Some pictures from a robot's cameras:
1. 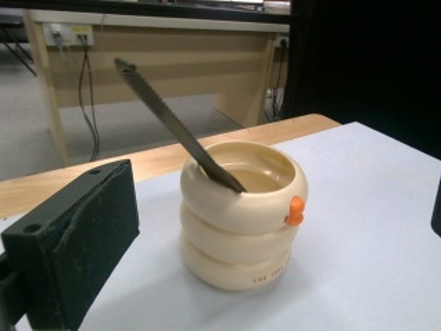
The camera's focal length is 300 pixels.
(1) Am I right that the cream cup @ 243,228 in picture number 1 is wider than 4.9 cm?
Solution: Yes
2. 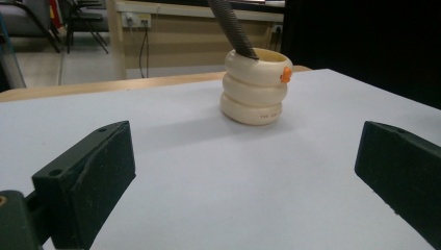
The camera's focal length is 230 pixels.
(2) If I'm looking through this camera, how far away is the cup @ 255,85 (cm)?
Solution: 31.9 cm
